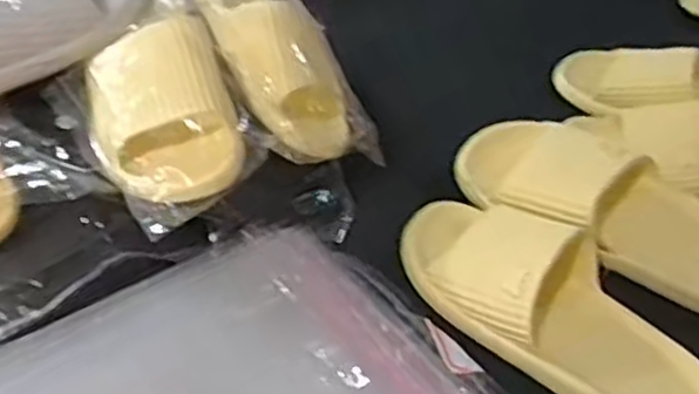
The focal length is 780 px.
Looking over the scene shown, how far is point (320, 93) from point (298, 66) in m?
0.03

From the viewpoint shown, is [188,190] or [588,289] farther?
[588,289]

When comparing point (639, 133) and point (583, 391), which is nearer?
point (583, 391)

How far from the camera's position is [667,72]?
767mm

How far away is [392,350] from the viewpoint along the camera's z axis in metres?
0.51

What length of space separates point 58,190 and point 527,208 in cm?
36.7

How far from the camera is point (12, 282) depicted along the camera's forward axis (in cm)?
55.3

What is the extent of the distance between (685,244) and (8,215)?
1.761 ft

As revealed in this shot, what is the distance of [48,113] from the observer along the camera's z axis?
0.58m

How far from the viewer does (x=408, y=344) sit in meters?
0.52

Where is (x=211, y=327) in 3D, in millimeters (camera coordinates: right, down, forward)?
(-90, 86, 496)

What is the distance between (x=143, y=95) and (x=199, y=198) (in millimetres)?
82

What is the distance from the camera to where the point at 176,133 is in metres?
0.52

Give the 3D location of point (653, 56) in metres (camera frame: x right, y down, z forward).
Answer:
(0.296, -0.134, 0.788)

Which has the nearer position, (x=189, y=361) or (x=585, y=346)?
(x=189, y=361)

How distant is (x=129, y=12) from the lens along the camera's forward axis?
0.60m

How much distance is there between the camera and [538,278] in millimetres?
538

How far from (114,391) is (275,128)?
235 millimetres

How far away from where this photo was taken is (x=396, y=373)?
495 millimetres

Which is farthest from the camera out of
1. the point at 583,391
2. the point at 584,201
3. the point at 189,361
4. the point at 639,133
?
the point at 639,133

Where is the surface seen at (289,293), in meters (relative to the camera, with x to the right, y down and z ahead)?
(-0.042, 0.068, 0.528)

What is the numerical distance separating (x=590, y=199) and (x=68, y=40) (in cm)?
41.3

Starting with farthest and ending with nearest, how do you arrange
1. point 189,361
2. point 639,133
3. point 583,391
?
point 639,133 → point 583,391 → point 189,361
